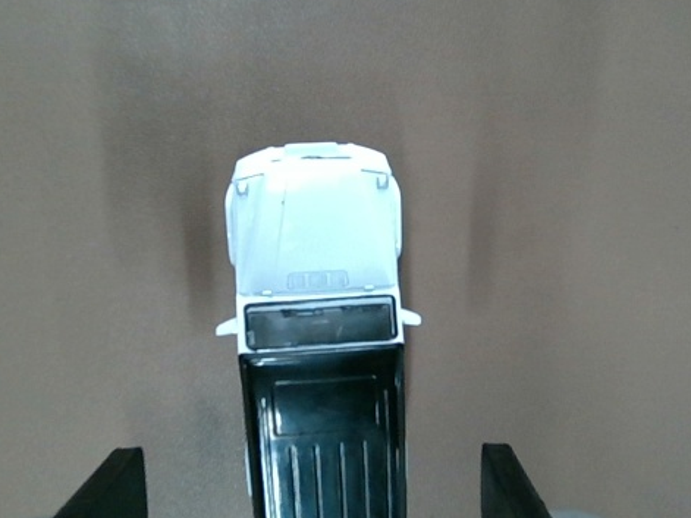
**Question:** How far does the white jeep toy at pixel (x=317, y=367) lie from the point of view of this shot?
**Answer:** approximately 5.9 inches

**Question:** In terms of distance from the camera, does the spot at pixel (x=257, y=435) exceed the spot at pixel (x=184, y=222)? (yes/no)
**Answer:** no

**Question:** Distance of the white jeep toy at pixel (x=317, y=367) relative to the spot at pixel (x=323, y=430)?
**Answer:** approximately 0.7 inches

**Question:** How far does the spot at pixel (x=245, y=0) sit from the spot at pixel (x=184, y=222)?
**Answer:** approximately 2.8 inches

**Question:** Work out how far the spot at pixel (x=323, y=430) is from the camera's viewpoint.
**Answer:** approximately 6.0 inches

